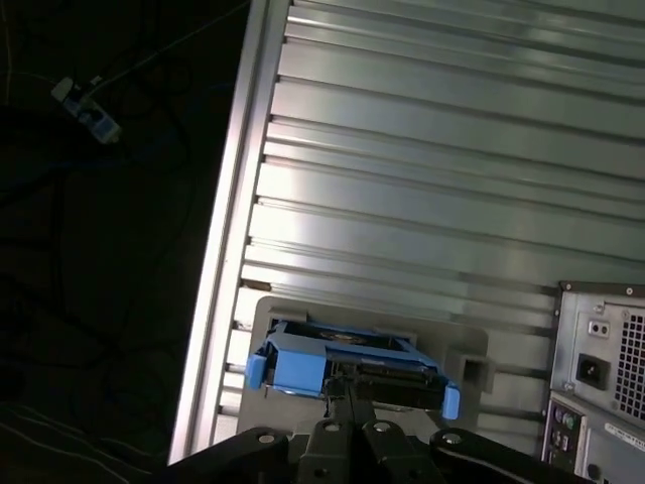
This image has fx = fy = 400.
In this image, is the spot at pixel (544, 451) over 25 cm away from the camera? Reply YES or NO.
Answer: YES.
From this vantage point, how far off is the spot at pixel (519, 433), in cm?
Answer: ~37.1 cm.
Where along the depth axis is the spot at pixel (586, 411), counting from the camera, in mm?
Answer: ~314 mm.
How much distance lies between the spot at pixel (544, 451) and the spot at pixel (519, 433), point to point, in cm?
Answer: ~2.4 cm.
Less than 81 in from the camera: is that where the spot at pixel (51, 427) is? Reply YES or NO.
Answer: YES.
